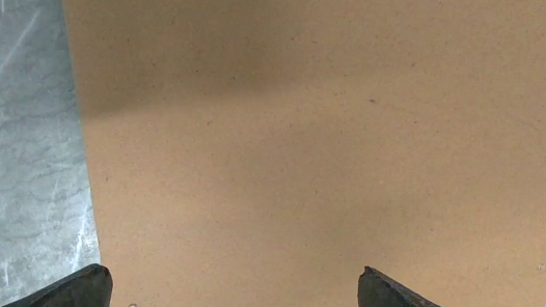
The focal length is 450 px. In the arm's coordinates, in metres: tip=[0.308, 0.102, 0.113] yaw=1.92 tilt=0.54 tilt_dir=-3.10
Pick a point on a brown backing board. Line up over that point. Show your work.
Brown backing board: at (340, 117)
Where the gripper would land: (205, 186)
Gap right in the picture ≈ 0.073 m
Gap up in the picture ≈ 0.035 m
Picture right, in the arm's axes = (cos(yaw), sin(yaw)) = (cos(1.92), sin(1.92)) = (-0.342, 0.940)
Picture up, in the arm's axes = (-sin(yaw), cos(yaw)) = (-0.940, -0.342)
Move = gap right × picture right + gap up × picture up = 0.073 × (-0.342, 0.940) + 0.035 × (-0.940, -0.342) = (-0.058, 0.057) m
Target = tip + move = (0.308, 0.102) + (-0.058, 0.057) = (0.250, 0.159) m
Distance to move = √((-0.058)² + 0.057²) = 0.081 m
Lined up before the move (within 0.02 m)? 0.081 ≥ 0.02, so no
